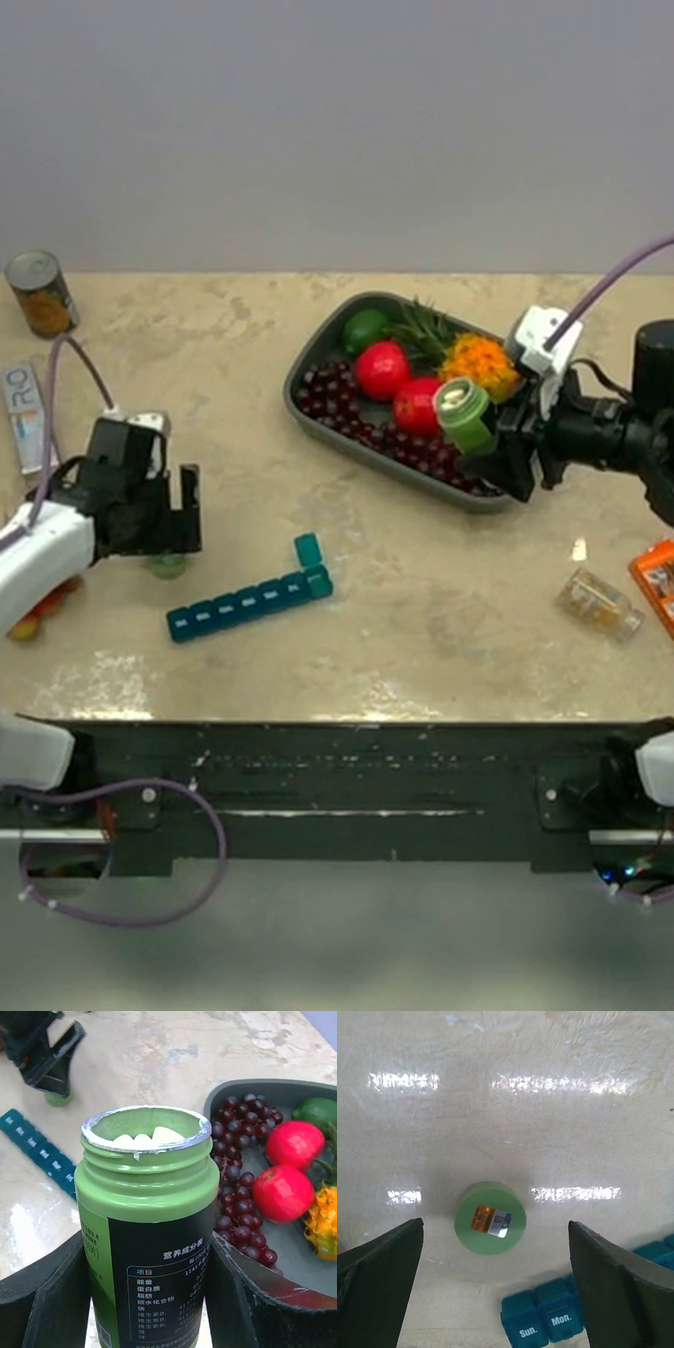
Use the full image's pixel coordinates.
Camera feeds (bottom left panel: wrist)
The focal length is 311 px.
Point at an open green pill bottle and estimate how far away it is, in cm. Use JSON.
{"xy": [144, 1232], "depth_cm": 9.2}
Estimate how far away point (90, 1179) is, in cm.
9.5
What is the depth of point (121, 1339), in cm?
11.8
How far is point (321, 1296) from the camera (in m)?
0.072
